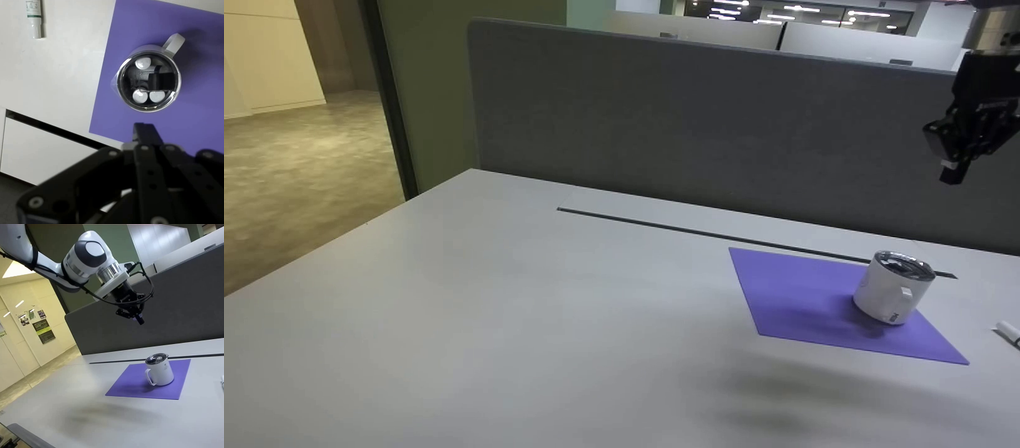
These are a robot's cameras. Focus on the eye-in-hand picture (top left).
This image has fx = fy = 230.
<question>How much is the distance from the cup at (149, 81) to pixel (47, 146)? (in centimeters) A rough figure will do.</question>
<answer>Just about 29 cm.</answer>
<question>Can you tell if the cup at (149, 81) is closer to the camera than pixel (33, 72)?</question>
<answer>yes</answer>
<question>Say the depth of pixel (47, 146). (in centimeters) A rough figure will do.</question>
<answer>50 cm or so.</answer>
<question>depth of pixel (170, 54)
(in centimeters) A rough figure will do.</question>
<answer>31 cm.</answer>
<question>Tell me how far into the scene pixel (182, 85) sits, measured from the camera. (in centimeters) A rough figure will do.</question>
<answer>Looks like 40 cm.</answer>
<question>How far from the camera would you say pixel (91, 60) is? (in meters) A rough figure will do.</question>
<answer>Looks like 0.41 m.</answer>
